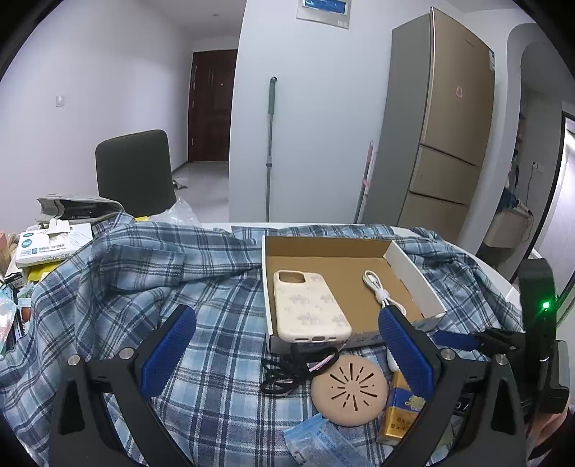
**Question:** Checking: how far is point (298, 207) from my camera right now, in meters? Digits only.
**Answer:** 1.488

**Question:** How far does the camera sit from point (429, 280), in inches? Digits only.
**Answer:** 14.1

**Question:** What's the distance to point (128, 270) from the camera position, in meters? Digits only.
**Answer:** 0.230

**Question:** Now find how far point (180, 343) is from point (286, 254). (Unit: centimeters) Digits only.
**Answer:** 28.5

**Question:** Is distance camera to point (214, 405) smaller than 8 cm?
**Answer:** no

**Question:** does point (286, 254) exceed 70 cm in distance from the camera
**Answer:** no

